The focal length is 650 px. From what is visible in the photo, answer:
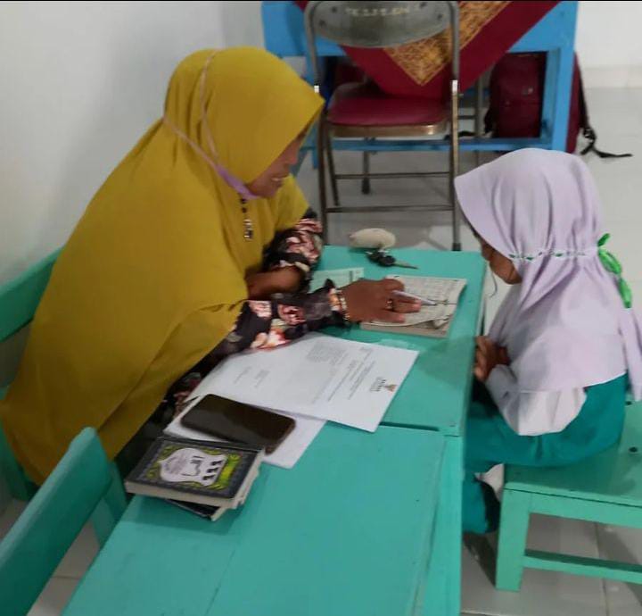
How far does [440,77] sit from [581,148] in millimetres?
834

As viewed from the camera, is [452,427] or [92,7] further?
[92,7]

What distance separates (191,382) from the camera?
4.31ft

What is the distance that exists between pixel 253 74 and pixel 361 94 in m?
1.26

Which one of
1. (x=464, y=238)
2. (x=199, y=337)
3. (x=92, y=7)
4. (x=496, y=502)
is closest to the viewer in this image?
(x=199, y=337)

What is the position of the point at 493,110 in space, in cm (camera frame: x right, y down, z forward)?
(66, -75, 249)

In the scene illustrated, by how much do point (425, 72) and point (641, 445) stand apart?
1.53 m

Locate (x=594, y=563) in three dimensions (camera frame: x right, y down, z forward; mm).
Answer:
(541, 505, 1292)

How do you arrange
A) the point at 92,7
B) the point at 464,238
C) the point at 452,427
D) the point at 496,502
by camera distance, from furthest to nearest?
1. the point at 464,238
2. the point at 92,7
3. the point at 496,502
4. the point at 452,427

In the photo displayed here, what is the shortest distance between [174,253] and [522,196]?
642mm

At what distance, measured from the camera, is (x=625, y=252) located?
1.69m

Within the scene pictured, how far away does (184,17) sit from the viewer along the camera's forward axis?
291cm

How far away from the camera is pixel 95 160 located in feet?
7.09

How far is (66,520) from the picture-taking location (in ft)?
2.88

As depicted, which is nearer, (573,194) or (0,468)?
(573,194)

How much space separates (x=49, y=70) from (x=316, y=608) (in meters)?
1.67

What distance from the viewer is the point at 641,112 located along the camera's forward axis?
1.35 meters

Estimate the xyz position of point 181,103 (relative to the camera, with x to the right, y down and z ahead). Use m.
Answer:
(-0.29, -0.43, 1.38)

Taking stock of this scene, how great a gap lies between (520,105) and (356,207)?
724mm

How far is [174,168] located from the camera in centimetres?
134

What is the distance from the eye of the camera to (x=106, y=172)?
2248mm

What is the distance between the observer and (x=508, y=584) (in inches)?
54.1

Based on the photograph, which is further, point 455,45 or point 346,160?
point 346,160
